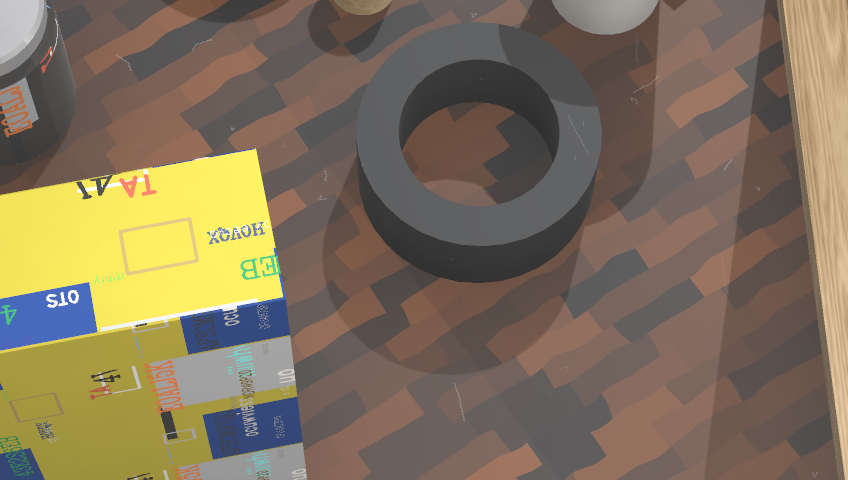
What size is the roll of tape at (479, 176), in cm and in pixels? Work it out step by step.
Physical size ~ 12.5 cm
Opposite edges: (479, 22), (479, 282)
Size in pixels = 282 - 22 = 260 px
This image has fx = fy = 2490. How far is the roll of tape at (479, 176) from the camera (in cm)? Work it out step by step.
Depth = focal length * physical size / size in pixels = 2490 * 12.5 / 260 = 119.7 cm
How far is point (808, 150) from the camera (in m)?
1.21
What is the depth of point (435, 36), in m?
1.19
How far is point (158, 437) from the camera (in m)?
1.01
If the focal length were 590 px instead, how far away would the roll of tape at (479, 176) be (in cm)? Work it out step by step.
Depth = focal length * physical size / size in pixels = 590 * 12.5 / 260 = 28.4 cm
